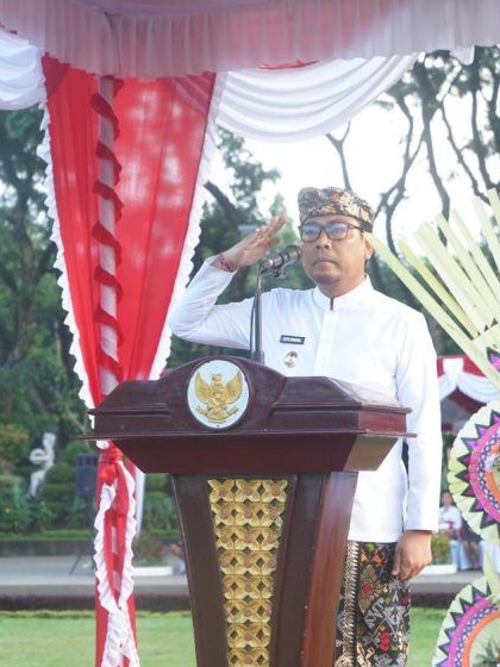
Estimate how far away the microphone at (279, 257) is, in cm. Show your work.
Opposite edges: (260, 270), (299, 247)
Physical span across the line of sight: about 11.3 cm
Span in pixels = sqrt((299 - 260)^2 + (270 - 247)^2) = 45 px
Focal length: about 1390 px
Distance = focal length * physical span / span in pixels = 1390 * 11.3 / 45 = 349.0 cm
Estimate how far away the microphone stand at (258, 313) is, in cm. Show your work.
Opposite edges: (259, 264), (257, 362)
Physical span across the line of sight: about 24.3 cm
Span in pixels = sqrt((259 - 257)^2 + (362 - 264)^2) = 98 px
Distance = focal length * physical span / span in pixels = 1390 * 24.3 / 98 = 344.7 cm
